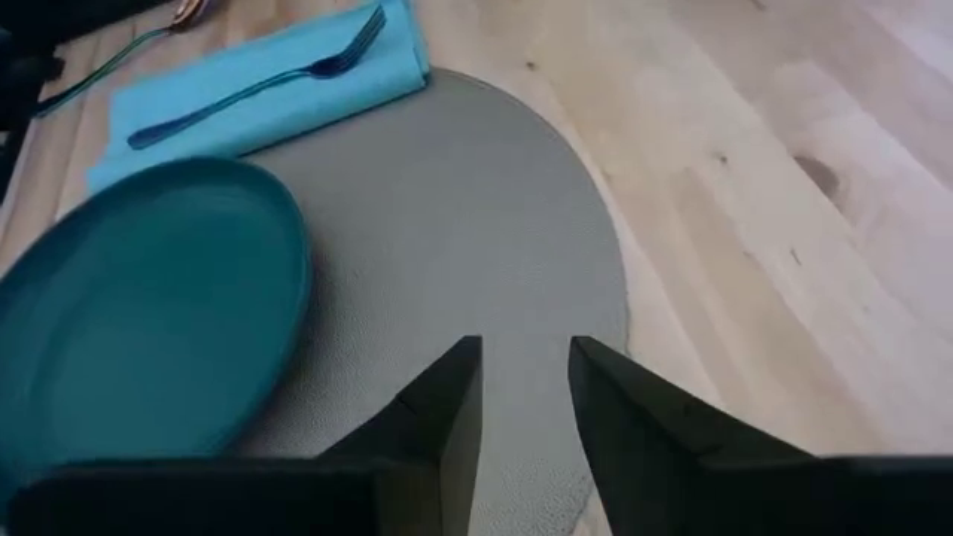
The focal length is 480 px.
Q: Which side edge of the image, right or left, would the blue fork seen at 332,66 reach first if pushed sideways along the shortest route out? Return JSON.
A: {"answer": "left"}
Q: The napkin seen at 295,106 would end up on which side, left or right, if the picture were turned through 180°? Return JSON.
A: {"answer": "right"}
